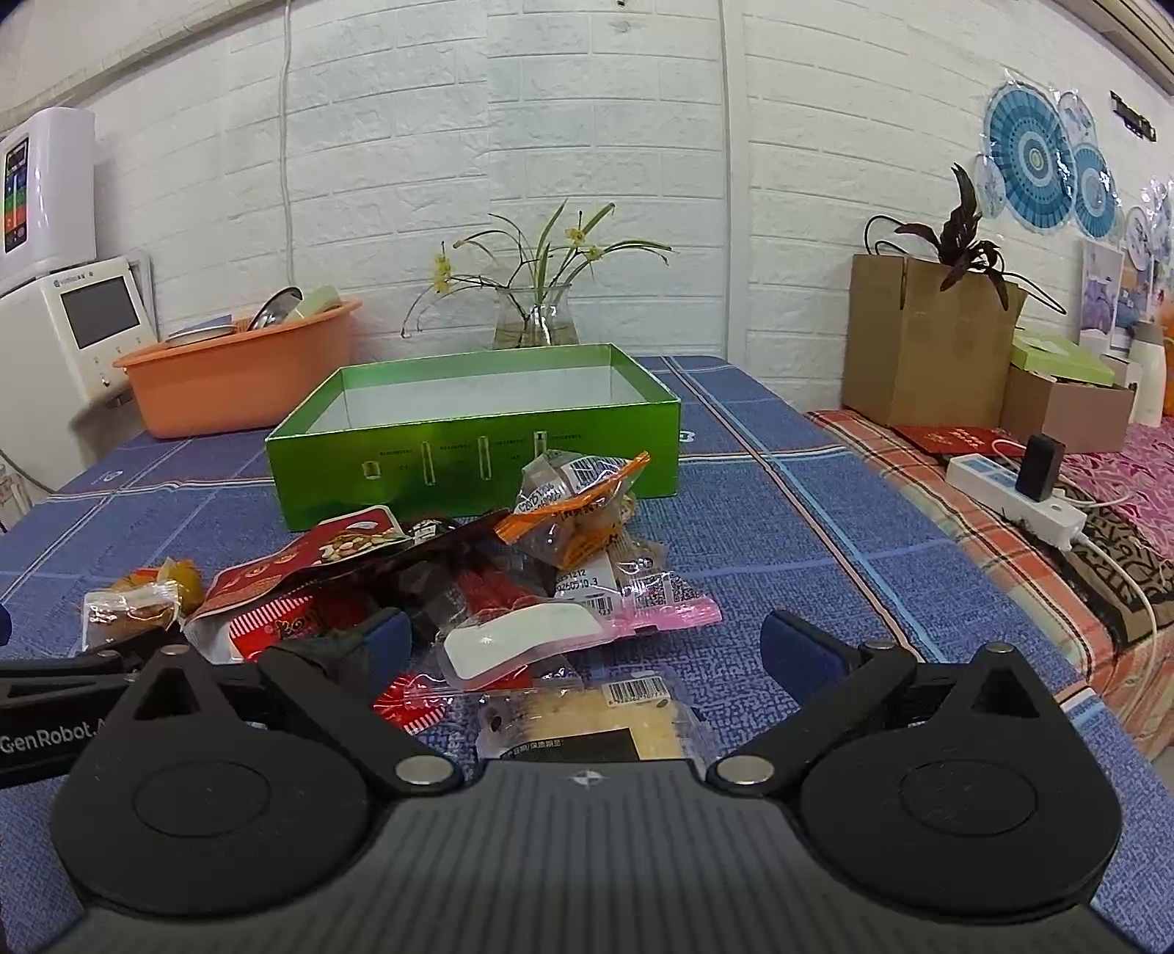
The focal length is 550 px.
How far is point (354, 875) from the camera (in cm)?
3.8
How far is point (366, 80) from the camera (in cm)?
59.1
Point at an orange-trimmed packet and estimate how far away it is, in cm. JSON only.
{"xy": [569, 514], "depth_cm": 22.0}
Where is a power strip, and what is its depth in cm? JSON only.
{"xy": [976, 475], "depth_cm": 51.5}
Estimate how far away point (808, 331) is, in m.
0.802
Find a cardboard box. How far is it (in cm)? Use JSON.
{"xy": [927, 356], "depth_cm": 66.9}
